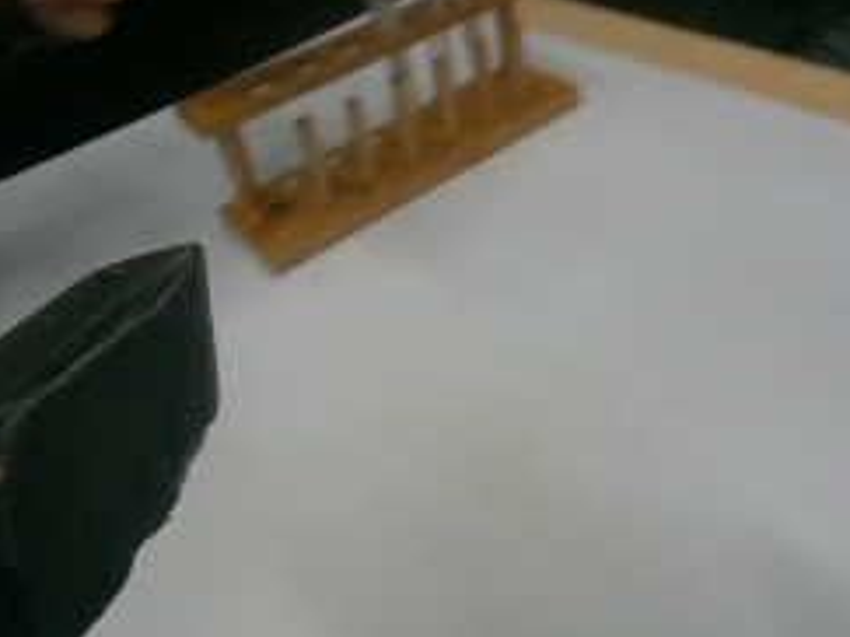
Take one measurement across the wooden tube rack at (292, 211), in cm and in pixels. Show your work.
Physical span: about 20.0 cm
Edges: (236, 183), (524, 55)
Span in pixels = sqrt((524 - 236)^2 + (183 - 55)^2) = 315 px
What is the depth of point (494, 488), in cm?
30.0
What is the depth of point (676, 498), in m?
0.289
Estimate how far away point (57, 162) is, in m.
0.541
